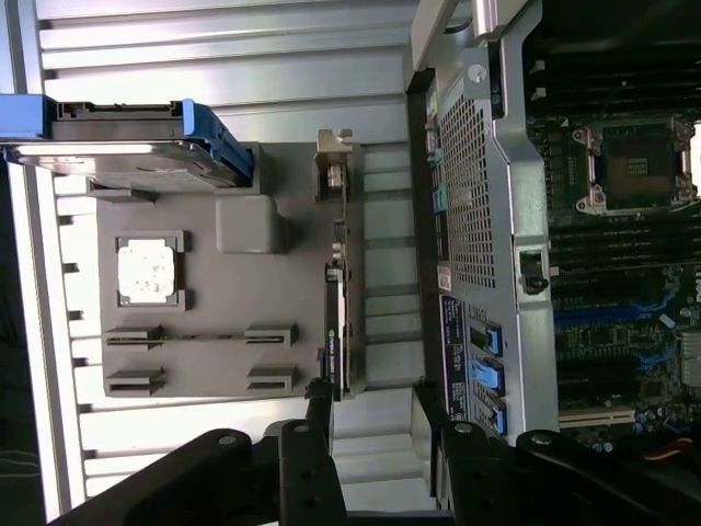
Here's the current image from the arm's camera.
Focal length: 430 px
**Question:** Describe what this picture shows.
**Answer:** A grey holder with computer parts on it sits on a ridged metal surface beside an open computer with a visible circuit board, with black gripper parts at the bottom edge.

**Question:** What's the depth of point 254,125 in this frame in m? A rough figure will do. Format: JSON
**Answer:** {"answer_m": 0.36}

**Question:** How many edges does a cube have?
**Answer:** Twelve

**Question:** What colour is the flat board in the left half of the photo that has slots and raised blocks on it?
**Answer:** Grey

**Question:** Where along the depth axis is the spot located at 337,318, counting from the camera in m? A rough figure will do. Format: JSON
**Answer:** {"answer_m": 0.28}

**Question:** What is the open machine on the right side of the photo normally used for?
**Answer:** Running computer programs and storing data

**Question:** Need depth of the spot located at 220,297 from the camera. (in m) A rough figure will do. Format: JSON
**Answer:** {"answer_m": 0.35}

